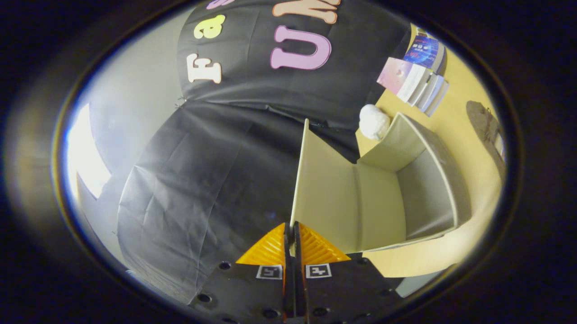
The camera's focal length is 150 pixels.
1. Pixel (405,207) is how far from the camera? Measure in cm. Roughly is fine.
28 centimetres
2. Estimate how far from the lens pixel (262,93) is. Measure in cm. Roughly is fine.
78 centimetres
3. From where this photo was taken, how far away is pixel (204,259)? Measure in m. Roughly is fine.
0.40 metres
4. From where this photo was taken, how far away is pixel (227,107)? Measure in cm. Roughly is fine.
83 centimetres
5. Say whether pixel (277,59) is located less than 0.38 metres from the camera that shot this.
no
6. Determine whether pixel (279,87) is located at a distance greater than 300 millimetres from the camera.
yes
